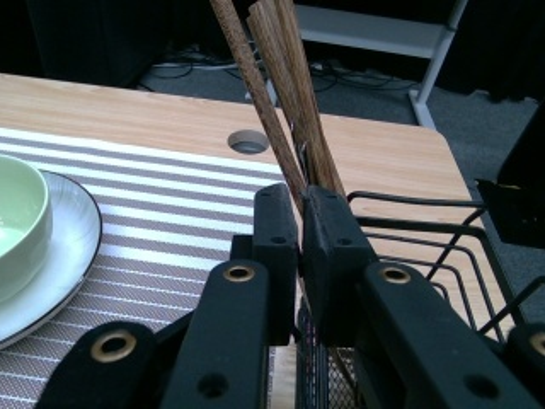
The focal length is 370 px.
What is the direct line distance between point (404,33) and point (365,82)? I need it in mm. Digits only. 358
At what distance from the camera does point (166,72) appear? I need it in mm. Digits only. 1847
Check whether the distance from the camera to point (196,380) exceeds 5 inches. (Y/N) N.
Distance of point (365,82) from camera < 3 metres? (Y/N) Y.
